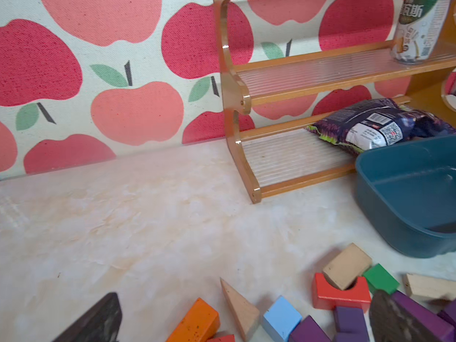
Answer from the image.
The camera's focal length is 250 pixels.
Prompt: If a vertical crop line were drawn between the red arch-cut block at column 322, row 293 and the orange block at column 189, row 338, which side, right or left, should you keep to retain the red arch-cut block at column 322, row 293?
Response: right

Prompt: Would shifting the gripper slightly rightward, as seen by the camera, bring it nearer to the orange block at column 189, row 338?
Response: no

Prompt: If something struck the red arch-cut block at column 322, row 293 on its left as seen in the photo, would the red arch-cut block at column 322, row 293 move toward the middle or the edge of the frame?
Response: the edge

